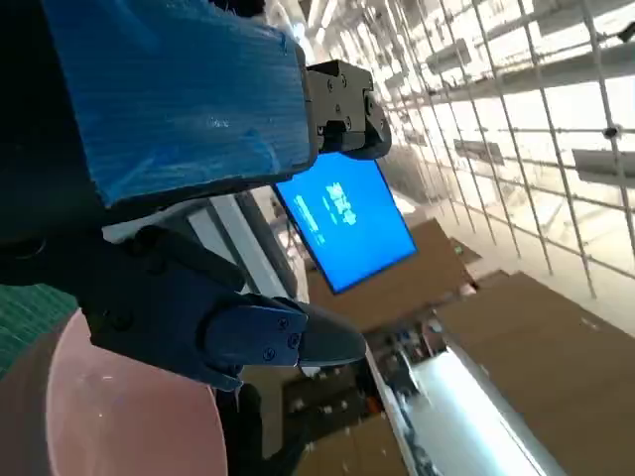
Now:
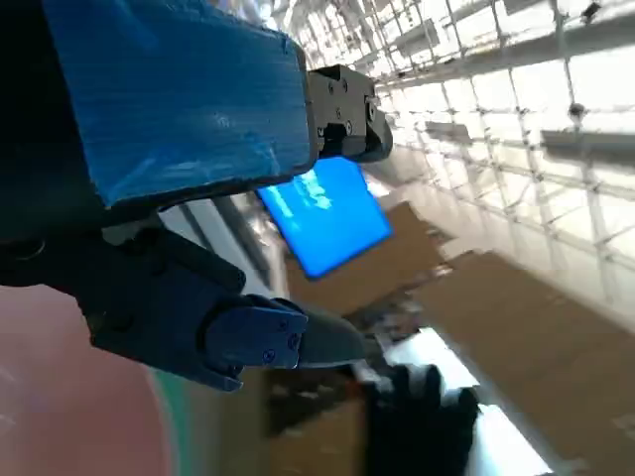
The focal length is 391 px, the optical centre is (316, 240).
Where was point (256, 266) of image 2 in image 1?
[283, 278]
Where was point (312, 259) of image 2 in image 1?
[337, 273]
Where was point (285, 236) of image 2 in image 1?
[310, 250]
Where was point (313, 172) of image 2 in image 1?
[339, 185]
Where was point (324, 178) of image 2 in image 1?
[352, 195]
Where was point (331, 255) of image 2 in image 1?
[357, 270]
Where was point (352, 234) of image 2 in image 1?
[378, 250]
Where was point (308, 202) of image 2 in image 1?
[335, 218]
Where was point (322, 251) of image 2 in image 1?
[348, 265]
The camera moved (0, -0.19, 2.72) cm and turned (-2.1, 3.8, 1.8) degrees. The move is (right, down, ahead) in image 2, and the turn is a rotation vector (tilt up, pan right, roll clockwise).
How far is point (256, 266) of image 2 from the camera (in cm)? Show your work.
Match in image 1: (283, 278)
Lens distortion: small
Without the rotation = (283, 278) rotated by (2.1, -3.8, -1.8) degrees = (258, 265)
Disparity in x = 258 − 256 = 2 px, too small to triangulate
Depth by eye ≈ 124.1 cm
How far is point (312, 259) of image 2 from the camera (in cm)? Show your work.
Match in image 1: (337, 273)
Lens distortion: small
Without the rotation = (337, 273) rotated by (2.1, -3.8, -1.8) degrees = (312, 258)
Disparity in y = 258 − 259 = -1 px, too small to triangulate
Depth by eye ≈ 132.3 cm
